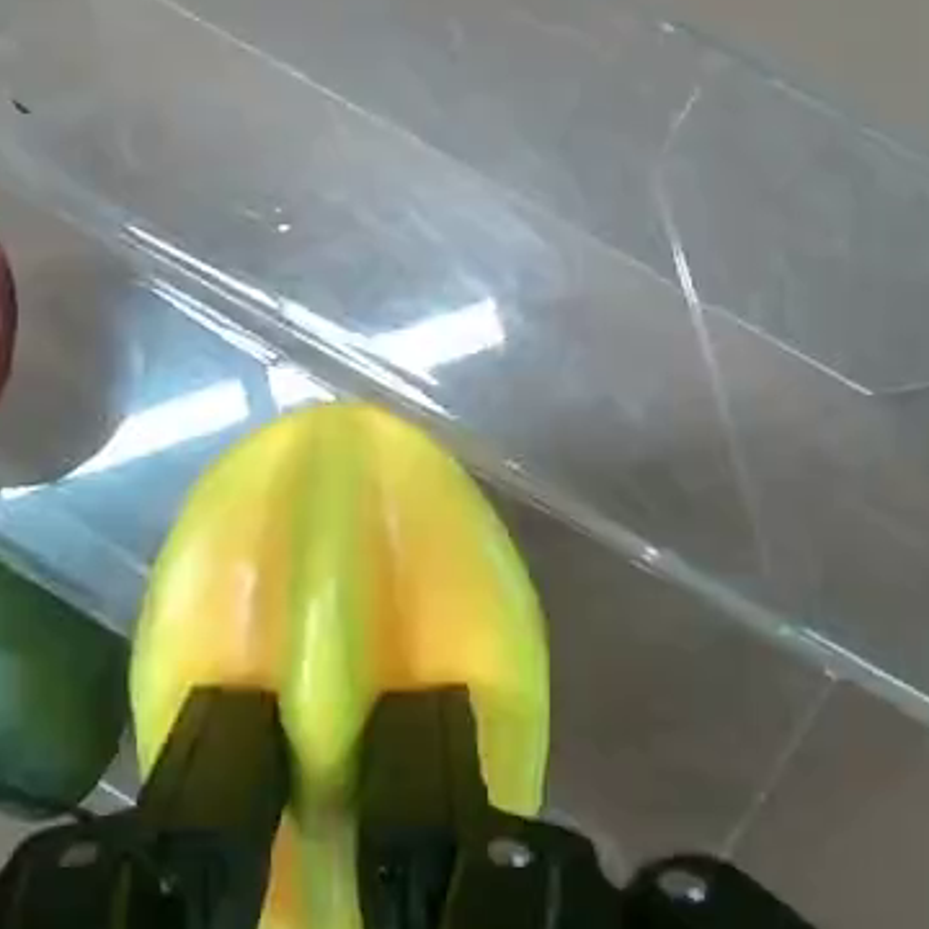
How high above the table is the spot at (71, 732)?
Its height is 3.0 in.
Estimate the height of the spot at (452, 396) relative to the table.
Its height is 0.0 in.
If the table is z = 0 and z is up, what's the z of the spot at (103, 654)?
It's 2.5 in up.
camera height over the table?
The camera is at 12.3 in.
